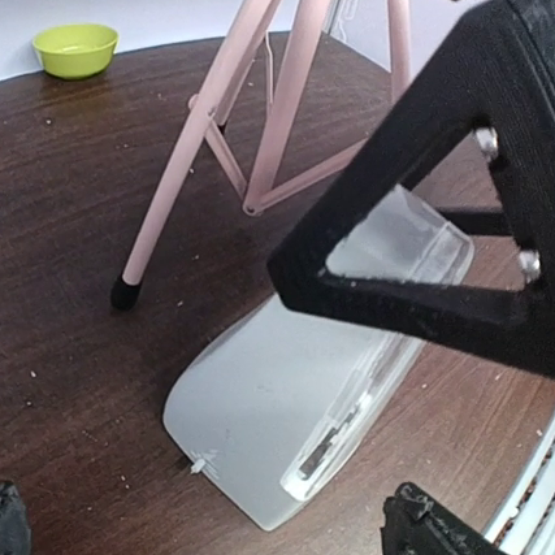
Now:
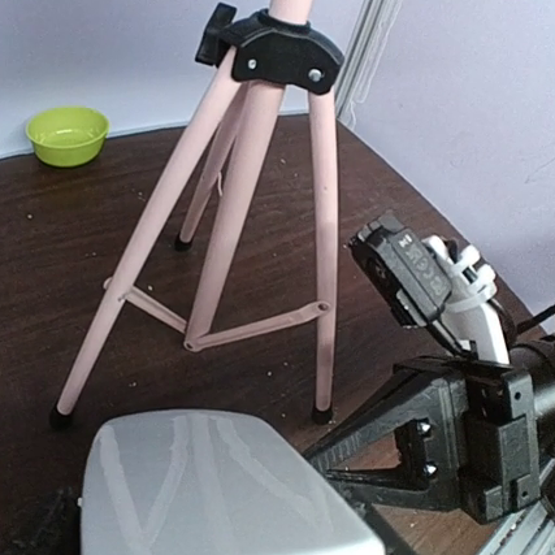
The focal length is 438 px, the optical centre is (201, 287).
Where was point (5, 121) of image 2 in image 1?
[8, 42]
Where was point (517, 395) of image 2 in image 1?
out of view
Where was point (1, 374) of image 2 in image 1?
[46, 265]
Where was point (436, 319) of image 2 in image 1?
moved
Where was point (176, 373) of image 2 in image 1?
[237, 243]
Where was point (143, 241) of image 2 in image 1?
[238, 41]
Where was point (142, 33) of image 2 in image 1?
out of view
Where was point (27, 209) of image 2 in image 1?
[45, 116]
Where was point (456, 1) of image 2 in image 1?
out of view
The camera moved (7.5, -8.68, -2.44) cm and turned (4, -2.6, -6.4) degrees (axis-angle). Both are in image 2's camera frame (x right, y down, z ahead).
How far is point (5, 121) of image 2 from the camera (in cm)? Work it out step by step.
Match in image 1: (8, 42)
Lens distortion: too large to triangulate
Depth ≈ 54.7 cm
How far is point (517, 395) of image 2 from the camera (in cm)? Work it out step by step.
Match in image 1: out of view, so can't triangulate
Depth ≈ 14.1 cm
